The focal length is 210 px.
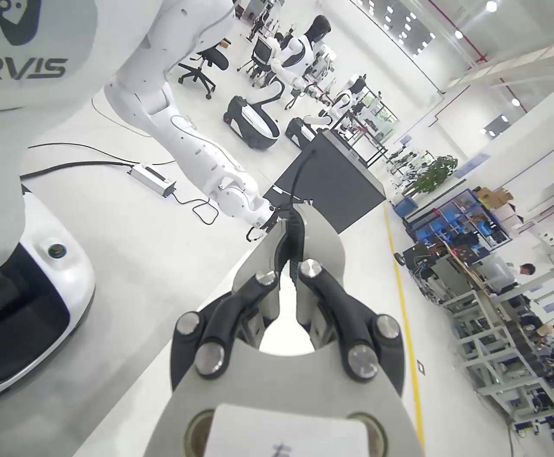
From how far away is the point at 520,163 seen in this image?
3921 mm

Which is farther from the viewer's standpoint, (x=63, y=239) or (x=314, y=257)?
(x=63, y=239)

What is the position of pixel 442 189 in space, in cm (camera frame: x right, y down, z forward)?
(365.8, -67.5, 485.5)

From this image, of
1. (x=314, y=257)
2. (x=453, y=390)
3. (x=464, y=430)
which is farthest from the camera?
(x=453, y=390)

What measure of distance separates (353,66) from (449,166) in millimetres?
3294

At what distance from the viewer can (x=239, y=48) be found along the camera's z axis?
14.950ft

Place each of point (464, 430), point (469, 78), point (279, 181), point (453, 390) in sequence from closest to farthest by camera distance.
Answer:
point (279, 181), point (464, 430), point (453, 390), point (469, 78)

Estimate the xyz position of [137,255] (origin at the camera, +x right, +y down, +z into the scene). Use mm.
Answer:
(-852, 218, 1162)

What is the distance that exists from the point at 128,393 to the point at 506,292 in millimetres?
5192

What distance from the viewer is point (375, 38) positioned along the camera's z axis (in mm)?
4690

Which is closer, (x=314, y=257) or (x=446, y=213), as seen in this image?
(x=314, y=257)

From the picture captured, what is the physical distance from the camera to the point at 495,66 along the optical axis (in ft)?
11.377

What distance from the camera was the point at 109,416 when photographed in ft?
0.987

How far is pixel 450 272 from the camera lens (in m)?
3.760

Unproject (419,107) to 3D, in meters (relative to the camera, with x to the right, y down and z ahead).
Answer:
(3.289, -2.726, 5.081)

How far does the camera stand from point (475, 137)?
4.676m

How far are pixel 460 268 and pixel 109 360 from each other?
4.864 m

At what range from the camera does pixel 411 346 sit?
7.713ft

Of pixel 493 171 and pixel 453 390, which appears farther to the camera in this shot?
pixel 493 171

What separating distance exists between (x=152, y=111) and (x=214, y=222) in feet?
4.358

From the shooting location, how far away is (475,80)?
393.7cm

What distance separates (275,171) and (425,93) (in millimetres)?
4666

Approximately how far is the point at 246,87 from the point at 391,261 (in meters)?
4.198
